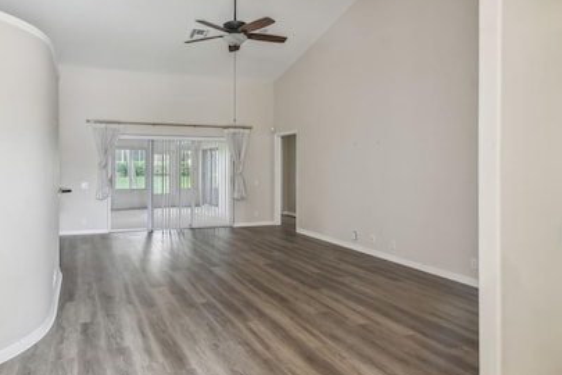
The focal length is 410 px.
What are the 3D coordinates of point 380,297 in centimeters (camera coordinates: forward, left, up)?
(458, -100, -113)

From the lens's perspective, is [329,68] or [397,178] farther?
[329,68]

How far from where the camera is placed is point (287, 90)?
865 centimetres

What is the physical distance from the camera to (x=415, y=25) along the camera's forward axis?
562cm

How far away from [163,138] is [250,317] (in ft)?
17.0

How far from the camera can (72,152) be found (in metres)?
7.24

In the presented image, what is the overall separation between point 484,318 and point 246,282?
284 centimetres

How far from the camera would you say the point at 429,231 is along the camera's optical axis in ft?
18.4

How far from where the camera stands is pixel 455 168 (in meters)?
5.23

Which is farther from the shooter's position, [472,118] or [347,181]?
[347,181]

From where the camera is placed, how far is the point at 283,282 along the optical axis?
16.4ft

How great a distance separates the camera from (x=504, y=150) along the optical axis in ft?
8.12

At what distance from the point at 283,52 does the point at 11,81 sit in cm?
572

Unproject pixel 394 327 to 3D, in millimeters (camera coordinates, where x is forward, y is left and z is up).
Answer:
(3824, -943, -1190)

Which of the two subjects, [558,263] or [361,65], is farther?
[361,65]

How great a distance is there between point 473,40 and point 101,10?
4.80 meters

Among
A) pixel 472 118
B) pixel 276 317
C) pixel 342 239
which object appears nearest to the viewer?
pixel 276 317

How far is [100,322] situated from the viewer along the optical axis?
11.6 feet

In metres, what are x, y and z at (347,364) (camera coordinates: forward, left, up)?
(3.09, -0.44, -1.24)

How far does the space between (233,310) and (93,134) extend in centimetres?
508

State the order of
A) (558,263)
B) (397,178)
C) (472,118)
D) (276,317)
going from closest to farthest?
(558,263) → (276,317) → (472,118) → (397,178)

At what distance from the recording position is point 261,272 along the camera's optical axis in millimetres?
5397

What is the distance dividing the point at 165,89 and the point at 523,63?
268 inches
